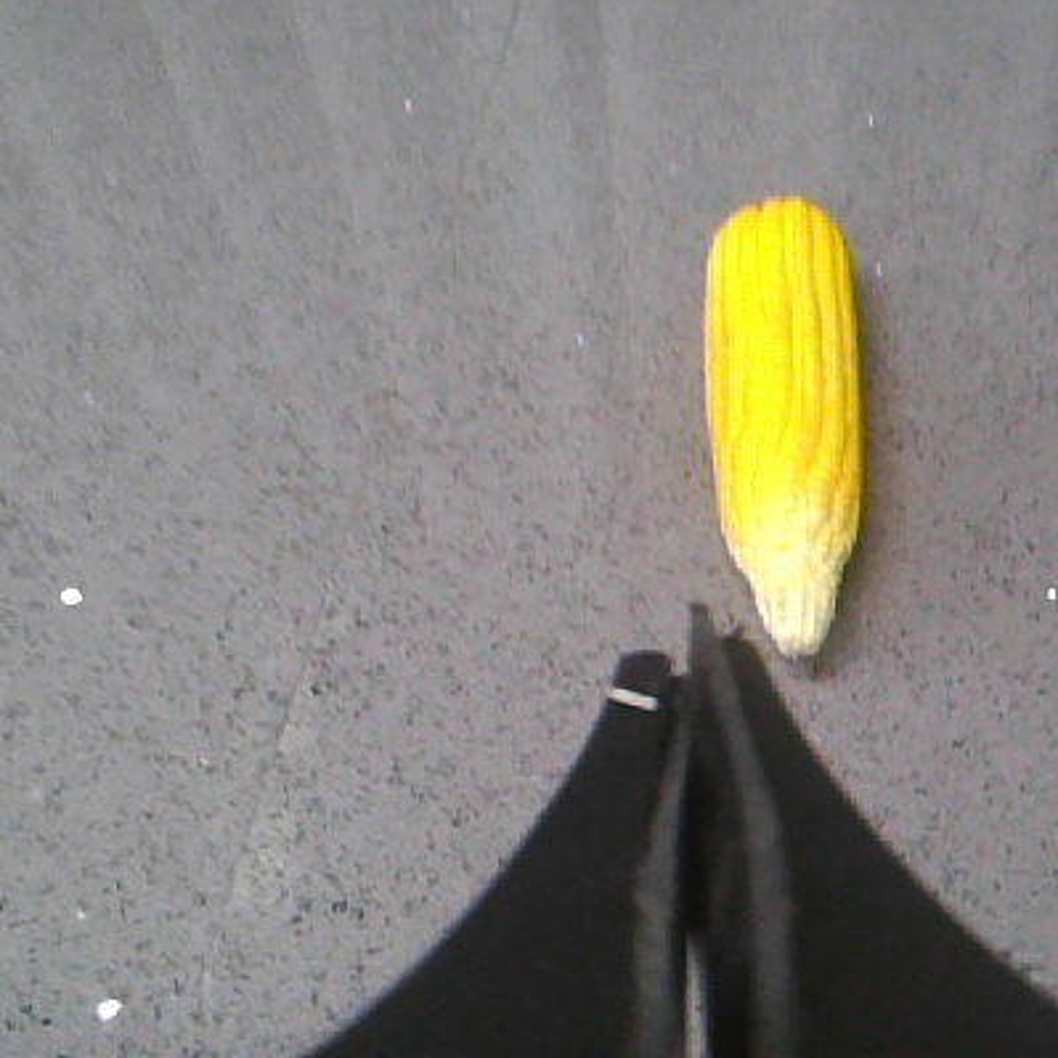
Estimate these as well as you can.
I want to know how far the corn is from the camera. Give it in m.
The camera is 0.426 meters from the corn.
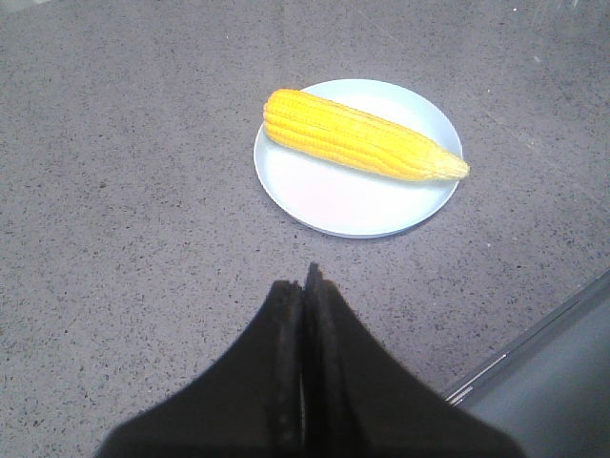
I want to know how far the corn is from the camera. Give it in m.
The camera is 0.393 meters from the corn.
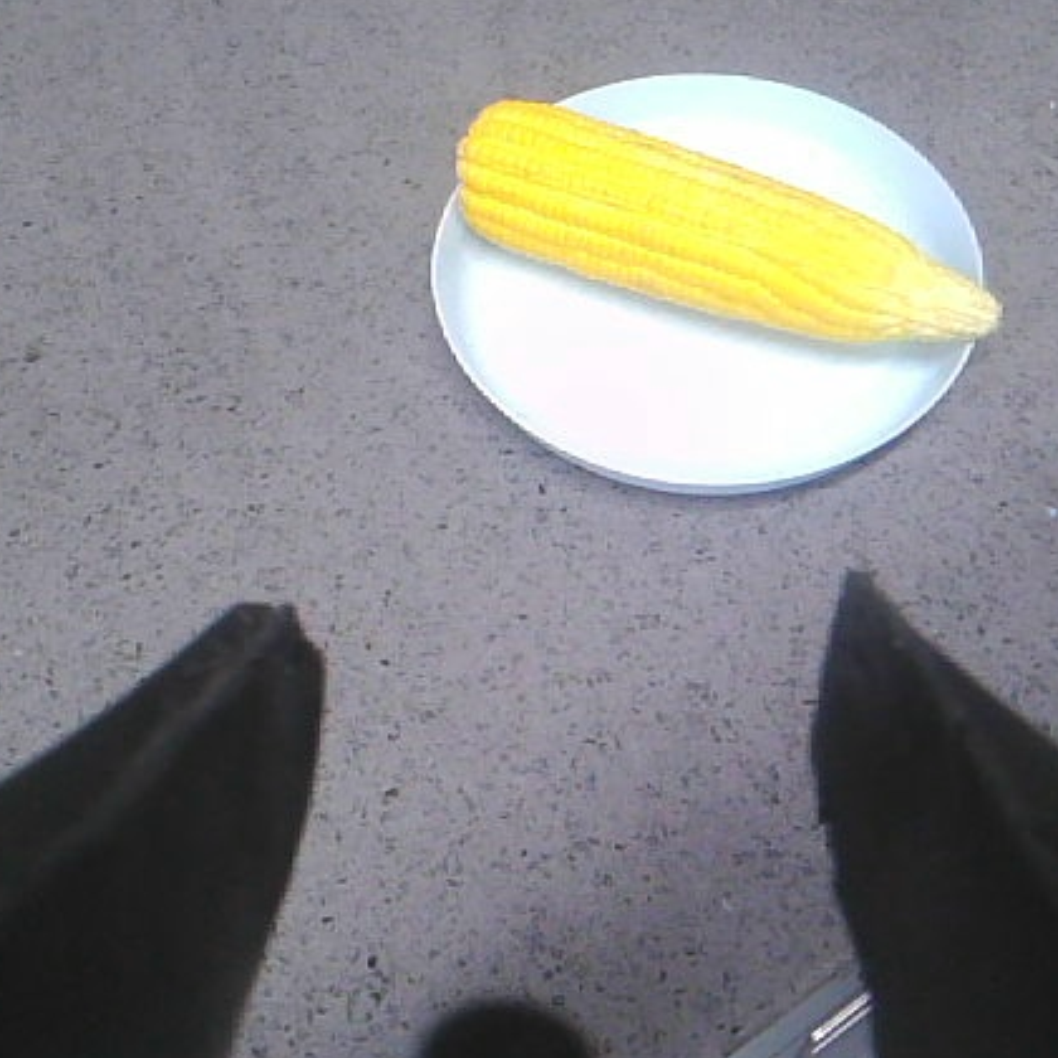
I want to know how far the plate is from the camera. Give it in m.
The camera is 0.400 meters from the plate.
